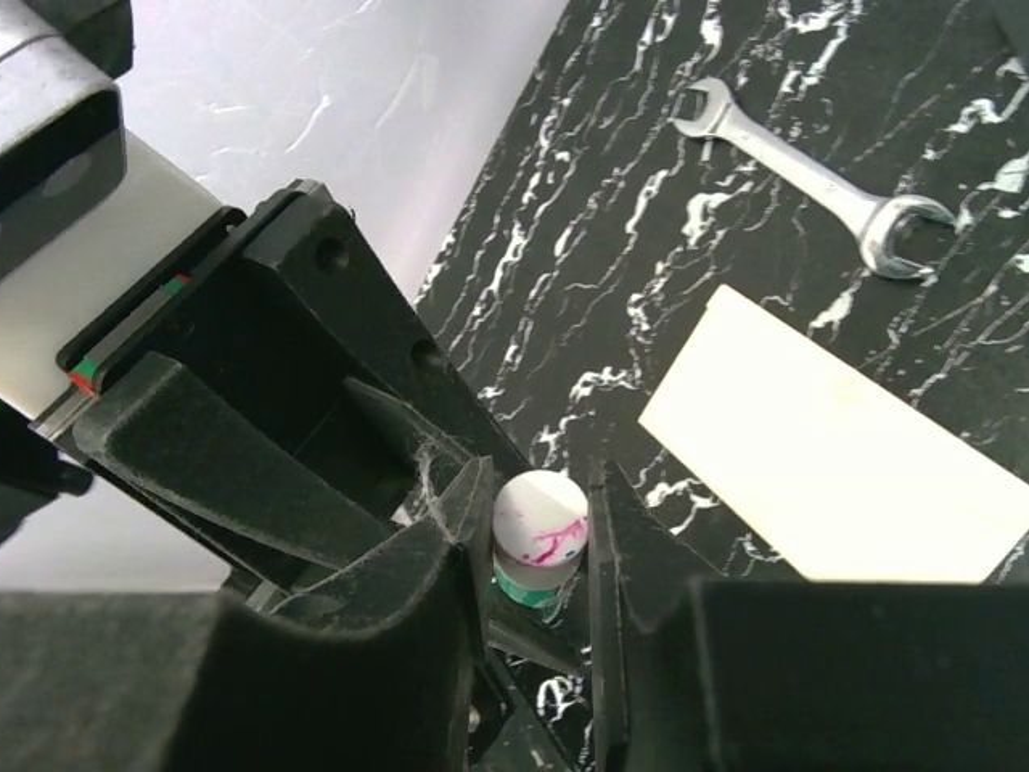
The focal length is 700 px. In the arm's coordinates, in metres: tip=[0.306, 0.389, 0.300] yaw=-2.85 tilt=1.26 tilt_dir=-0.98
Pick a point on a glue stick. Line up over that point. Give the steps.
Glue stick: at (539, 526)
Where the gripper would land: (544, 475)
Gap right in the image ≈ 0.006 m
Gap up in the image ≈ -0.011 m
Image right, in the arm's axes = (cos(yaw), sin(yaw)) = (cos(-2.85), sin(-2.85)) = (-0.958, -0.287)
Image up, in the arm's axes = (-sin(yaw), cos(yaw)) = (0.287, -0.958)
Move = gap right · image right + gap up · image up = 0.006 · (-0.958, -0.287) + (-0.011) · (0.287, -0.958) = (-0.009, 0.009) m
New position = tip + move = (0.306, 0.389) + (-0.009, 0.009) = (0.297, 0.398) m
Length of the move = √((-0.009)² + 0.009²) = 0.013 m
Lined up before the move (within 0.02 m)? 0.013 < 0.02, so yes
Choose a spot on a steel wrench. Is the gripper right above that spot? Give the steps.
Steel wrench: at (872, 216)
Where the gripper would land: (544, 475)
Gap right in the image ≈ -0.008 m (as if seen from straight overhead; perspective puts the point's pixel right of the landing spot)
Gap up in the image ≈ 0.176 m
Image right, in the arm's axes = (cos(yaw), sin(yaw)) = (cos(-2.85), sin(-2.85)) = (-0.958, -0.287)
Image up, in the arm's axes = (-sin(yaw), cos(yaw)) = (0.287, -0.958)
Move = gap right · image right + gap up · image up = -0.008 · (-0.958, -0.287) + 0.176 · (0.287, -0.958) = (0.058, -0.166) m
New position = tip + move = (0.306, 0.389) + (0.058, -0.166) = (0.364, 0.223) m
Length of the move = √(0.058² + (-0.166)²) = 0.176 m
Lined up (within 0.02 m)? 0.176 ≥ 0.02, so no
